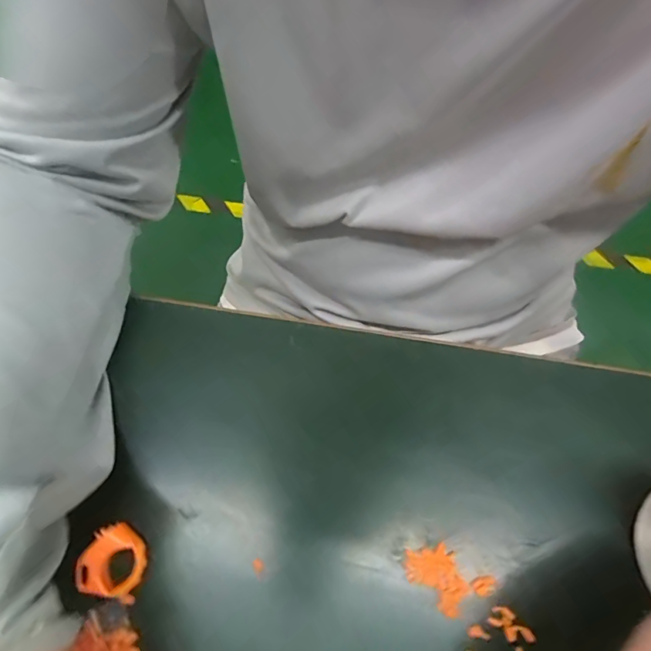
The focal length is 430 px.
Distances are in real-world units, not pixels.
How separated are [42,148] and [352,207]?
0.19m

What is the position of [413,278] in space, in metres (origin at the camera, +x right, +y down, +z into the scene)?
(0.070, -0.038, 0.346)

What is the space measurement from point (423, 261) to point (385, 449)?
0.821 feet

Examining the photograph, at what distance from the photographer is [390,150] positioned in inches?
10.58

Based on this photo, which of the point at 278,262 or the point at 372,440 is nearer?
the point at 278,262

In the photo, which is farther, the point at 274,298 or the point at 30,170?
the point at 274,298

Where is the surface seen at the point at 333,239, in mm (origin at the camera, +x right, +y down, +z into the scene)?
(6, -69, 347)

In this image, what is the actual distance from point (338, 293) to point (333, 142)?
13.9 centimetres

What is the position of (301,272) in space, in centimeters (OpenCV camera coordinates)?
(-2.1, -4.7, 38.5)

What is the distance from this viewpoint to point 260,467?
1.689 ft

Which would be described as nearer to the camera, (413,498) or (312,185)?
(312,185)

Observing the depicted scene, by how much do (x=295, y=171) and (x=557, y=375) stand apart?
0.34m

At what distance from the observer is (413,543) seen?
1.317 ft

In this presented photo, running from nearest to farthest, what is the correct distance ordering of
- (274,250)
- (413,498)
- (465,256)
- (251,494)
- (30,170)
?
(30,170)
(465,256)
(274,250)
(413,498)
(251,494)

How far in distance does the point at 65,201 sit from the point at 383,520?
0.39 m

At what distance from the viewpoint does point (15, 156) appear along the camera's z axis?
0.736ft

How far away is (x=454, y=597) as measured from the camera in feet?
0.67

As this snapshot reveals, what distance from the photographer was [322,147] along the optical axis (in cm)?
26.6

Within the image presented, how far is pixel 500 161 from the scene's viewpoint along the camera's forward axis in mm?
259

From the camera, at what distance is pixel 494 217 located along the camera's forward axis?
279 millimetres

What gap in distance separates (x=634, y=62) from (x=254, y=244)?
315 mm

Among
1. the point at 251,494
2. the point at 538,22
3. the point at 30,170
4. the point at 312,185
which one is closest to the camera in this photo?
the point at 538,22

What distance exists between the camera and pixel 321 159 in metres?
0.28
